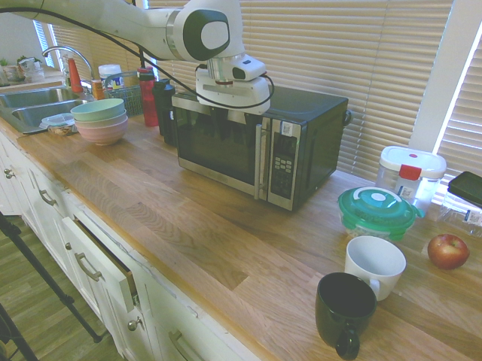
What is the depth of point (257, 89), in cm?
62.4
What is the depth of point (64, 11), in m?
0.368
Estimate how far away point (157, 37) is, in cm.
56.4
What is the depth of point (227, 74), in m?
0.632
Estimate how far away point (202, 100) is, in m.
0.752
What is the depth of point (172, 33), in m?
0.536
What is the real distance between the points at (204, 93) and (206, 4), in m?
0.224
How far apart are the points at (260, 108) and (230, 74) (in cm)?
9.6
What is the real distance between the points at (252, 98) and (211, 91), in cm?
12.2
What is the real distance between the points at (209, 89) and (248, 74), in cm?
14.1
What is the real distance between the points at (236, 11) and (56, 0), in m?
0.334
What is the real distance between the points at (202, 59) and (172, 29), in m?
0.070
